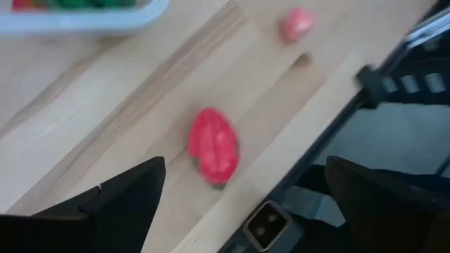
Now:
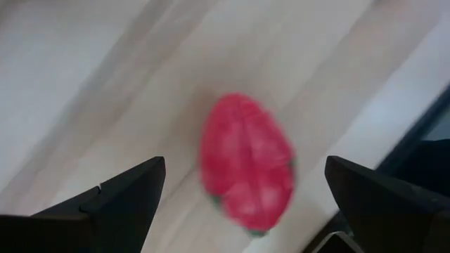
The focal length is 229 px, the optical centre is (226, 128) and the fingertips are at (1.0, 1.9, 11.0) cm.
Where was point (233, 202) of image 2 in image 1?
[205, 167]
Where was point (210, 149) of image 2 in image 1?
[195, 138]
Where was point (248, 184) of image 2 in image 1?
[214, 158]
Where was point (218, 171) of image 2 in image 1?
[199, 150]
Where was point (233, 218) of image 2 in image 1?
[205, 176]
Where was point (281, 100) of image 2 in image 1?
[237, 115]
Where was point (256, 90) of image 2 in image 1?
[224, 107]
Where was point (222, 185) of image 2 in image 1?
[200, 157]
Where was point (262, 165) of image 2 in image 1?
[221, 148]
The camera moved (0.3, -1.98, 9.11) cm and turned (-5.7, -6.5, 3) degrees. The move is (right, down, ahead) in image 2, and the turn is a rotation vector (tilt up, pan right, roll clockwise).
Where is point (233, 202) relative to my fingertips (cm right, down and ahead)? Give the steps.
Same point in image 1: (205, 167)
Lens distortion: small
Corrected for the turn = (205, 167) rotated by (5.7, 6.5, -3) degrees = (233, 144)
Disparity in y = 144 - 202 = -58 px
Pixels from centre = 144 - 128 = 16 px
Depth = (focal length * move down - pixels from centre * move ahead) / disparity = (229 * (-1.98) - 16 * 9.11) / (-58) = (-453.42 - 145.76) / (-58) = -599.18 / (-58) = 10.3 cm
Right of the camera = (x - centre x) * depth / focal length = (233 - 226) * 10.3 / 229 = 0.3 cm
Down from the camera = (y - centre y) * depth / focal length = (202 - 128) * 10.3 / 229 = 3.3 cm
Offset = (right, down, depth) - fingertips = (0.3, 3.3, 10.3) - (1.0, 1.9, 11.0) = (-0.7, 1.4, -0.7) cm
Between the fingers? maybe
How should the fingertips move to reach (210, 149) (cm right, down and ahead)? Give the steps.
Same point in image 1: (195, 138)
Lens distortion: small
Corrected for the turn = (195, 138) rotated by (5.7, 6.5, -3) degrees = (221, 116)
Disparity in y = 116 - 149 = -33 px
Pixels from centre = 116 - 128 = -12 px
Depth = (focal length * move down - pixels from centre * move ahead) / disparity = (229 * (-1.98) - (-12) * 9.11) / (-33) = (-453.42 - (-109.32)) / (-33) = -344.1 / (-33) = 10.4 cm
Right of the camera = (x - centre x) * depth / focal length = (210 - 226) * 10.4 / 229 = -0.7 cm
Down from the camera = (y - centre y) * depth / focal length = (149 - 128) * 10.4 / 229 = 1.0 cm
Offset = (right, down, depth) - fingertips = (-0.7, 1.0, 10.4) - (1.0, 1.9, 11.0) = (-1.7, -0.9, -0.6) cm
Between the fingers? maybe
